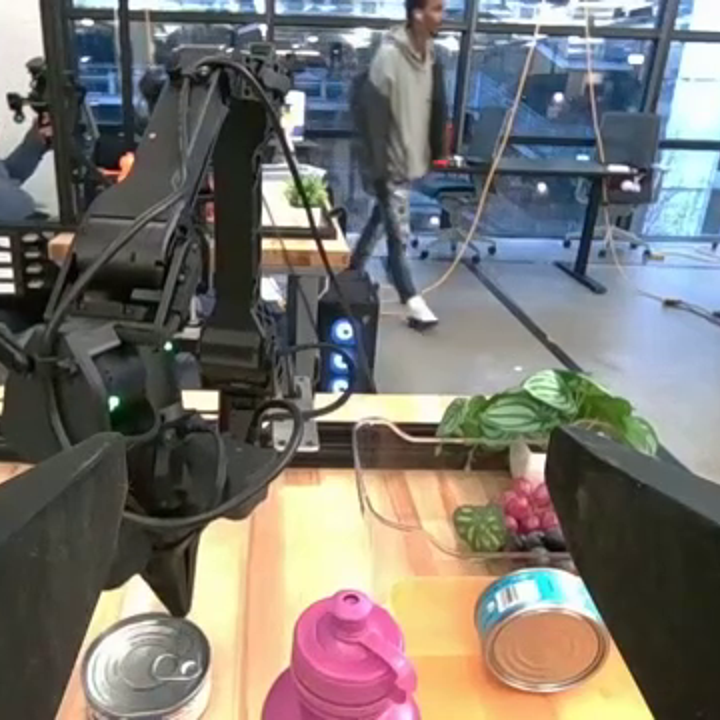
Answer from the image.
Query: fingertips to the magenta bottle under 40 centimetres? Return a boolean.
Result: true
